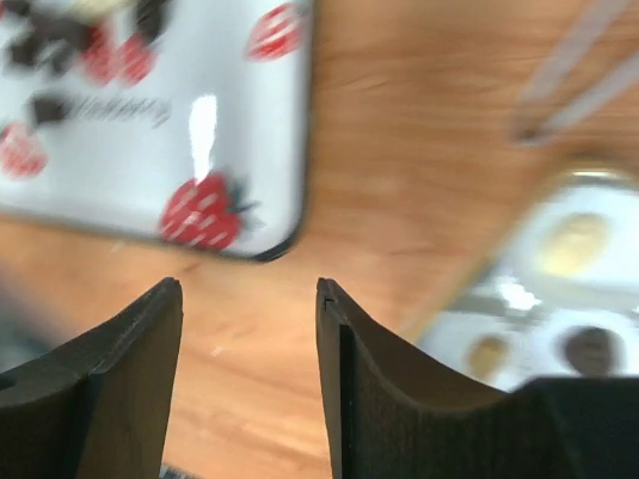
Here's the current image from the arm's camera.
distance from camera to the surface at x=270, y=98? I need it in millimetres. 347
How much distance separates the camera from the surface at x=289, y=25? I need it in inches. 13.0
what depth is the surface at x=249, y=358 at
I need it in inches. 16.2
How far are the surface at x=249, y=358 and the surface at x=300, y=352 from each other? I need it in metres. 0.047
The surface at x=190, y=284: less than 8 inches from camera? No.
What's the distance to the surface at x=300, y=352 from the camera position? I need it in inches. 15.5
